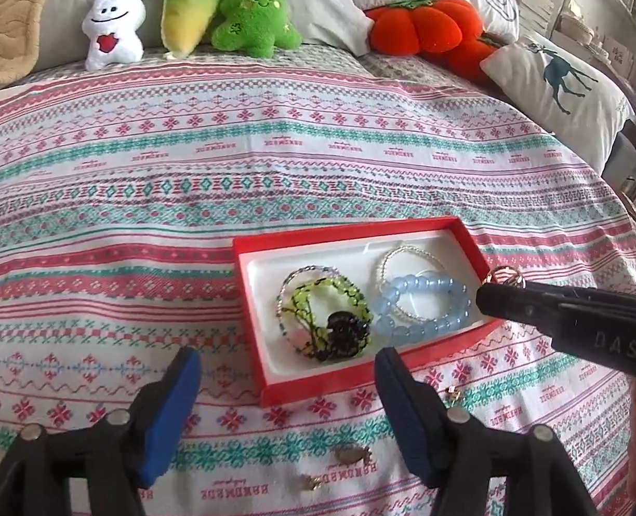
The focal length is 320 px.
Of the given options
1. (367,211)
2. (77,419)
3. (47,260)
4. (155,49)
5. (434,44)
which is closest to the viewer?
(77,419)

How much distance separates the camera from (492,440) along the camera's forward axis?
0.067m

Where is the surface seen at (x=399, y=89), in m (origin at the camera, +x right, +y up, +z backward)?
(0.127, 0.253, -0.425)

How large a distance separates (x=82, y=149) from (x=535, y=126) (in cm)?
62.9

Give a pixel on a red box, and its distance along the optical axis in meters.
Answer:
[345, 229], 0.213 meters

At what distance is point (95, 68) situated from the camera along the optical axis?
38.7 centimetres

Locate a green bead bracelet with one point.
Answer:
(325, 299)

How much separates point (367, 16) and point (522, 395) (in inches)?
33.10

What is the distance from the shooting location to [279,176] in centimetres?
28.4

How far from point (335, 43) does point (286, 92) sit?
418mm

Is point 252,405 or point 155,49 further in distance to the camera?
point 155,49

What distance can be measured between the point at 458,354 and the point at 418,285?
0.074 meters

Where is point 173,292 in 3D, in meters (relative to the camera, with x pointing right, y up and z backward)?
(-0.104, -0.024, -0.213)

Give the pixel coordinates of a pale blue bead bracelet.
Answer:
(423, 304)

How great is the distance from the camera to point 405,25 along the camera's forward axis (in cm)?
59.0

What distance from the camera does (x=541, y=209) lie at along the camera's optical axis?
380 millimetres

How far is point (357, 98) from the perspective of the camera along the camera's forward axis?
0.391m

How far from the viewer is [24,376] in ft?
0.426

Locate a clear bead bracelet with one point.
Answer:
(402, 263)

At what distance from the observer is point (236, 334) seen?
0.210m

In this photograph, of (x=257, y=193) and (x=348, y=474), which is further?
(x=257, y=193)
